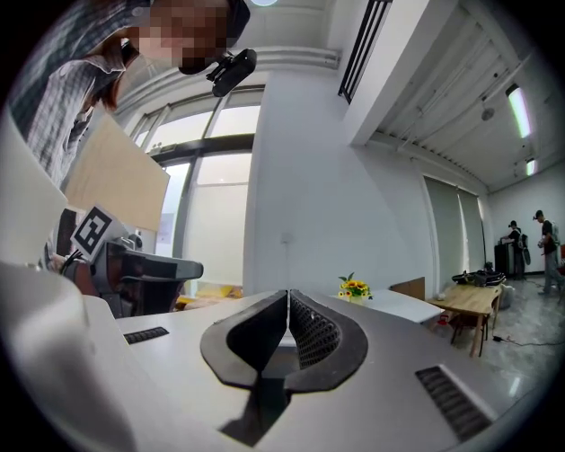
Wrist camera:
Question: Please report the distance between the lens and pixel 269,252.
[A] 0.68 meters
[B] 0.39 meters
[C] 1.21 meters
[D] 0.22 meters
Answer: C

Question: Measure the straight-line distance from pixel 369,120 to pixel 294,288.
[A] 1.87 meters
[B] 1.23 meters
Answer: A

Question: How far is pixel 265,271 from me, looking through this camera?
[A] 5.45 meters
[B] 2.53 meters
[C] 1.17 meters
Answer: C

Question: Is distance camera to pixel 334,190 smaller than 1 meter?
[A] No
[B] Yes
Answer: A

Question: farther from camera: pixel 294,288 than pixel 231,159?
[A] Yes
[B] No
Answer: B

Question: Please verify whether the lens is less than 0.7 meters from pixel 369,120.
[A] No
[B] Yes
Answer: A

